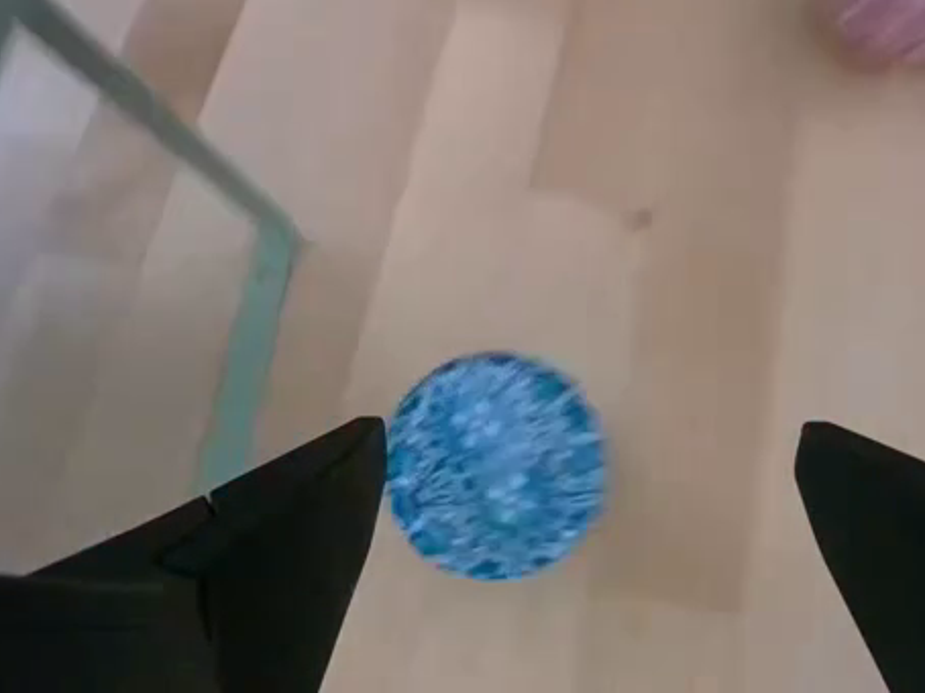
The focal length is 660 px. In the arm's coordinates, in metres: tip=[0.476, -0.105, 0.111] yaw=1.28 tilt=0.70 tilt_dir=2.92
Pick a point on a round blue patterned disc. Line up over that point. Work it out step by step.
Round blue patterned disc: pixel (490, 465)
Spot straight below the gripper: (582, 496)
Gap right in the image ~ -0.025 m
Gap up in the image ~ 0.008 m
Image right, in the arm's axes = (cos(yaw), sin(yaw)) = (cos(1.28), sin(1.28)) = (0.287, 0.958)
Image up, in the arm's axes = (-sin(yaw), cos(yaw)) = (-0.958, 0.287)
Move = gap right * image right + gap up * image up = -0.025 * (0.287, 0.958) + 0.008 * (-0.958, 0.287) = (-0.015, -0.022) m
New position = tip + move = (0.476, -0.105) + (-0.015, -0.022) = (0.461, -0.127) m
Distance to move = sqrt((-0.015)**2 + (-0.022)**2) = 0.027 m
Already lined up (within 0.02 m)? 0.027 >= 0.02, so no
